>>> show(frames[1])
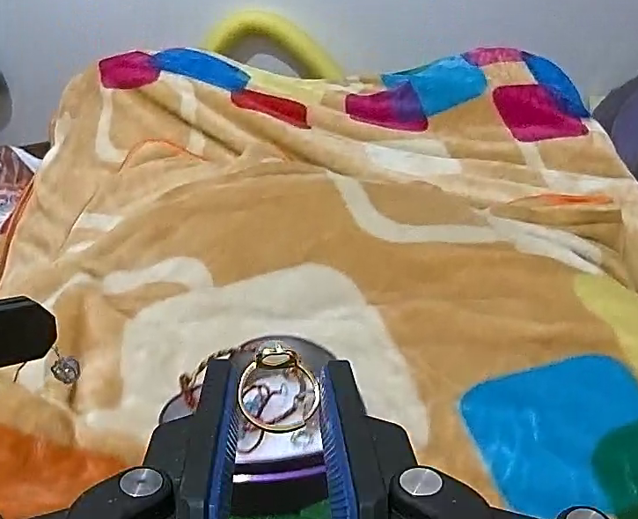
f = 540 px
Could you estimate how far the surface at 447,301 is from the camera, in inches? 13.4
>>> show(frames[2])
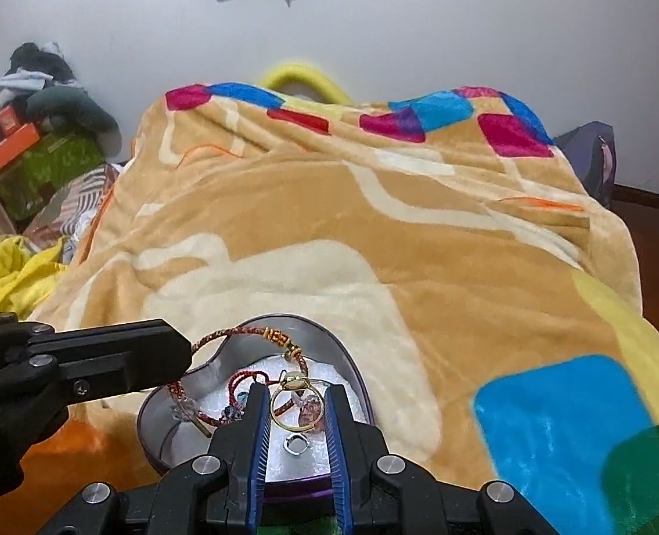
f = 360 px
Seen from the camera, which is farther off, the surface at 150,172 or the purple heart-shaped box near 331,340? surface at 150,172
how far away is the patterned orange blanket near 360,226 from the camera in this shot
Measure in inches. 10.1
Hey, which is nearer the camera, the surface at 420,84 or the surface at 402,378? surface at 402,378
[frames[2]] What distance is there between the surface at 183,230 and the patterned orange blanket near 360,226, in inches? 5.9
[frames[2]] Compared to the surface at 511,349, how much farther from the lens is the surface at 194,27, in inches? 37.0
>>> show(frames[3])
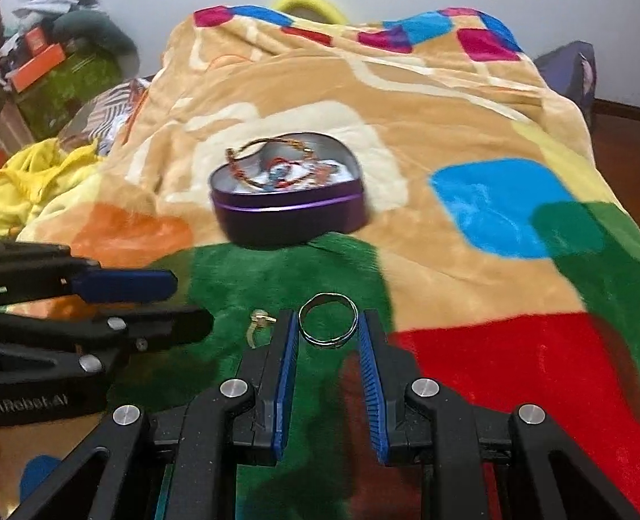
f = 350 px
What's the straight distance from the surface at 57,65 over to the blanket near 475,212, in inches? 69.0
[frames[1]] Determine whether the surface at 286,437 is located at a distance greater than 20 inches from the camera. no
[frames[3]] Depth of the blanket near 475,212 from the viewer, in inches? 8.2
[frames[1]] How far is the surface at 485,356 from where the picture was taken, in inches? 11.7
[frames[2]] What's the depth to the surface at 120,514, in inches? 2.1
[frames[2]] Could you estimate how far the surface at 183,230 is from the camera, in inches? 11.4
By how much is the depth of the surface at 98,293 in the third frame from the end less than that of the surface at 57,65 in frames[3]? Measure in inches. 26.8
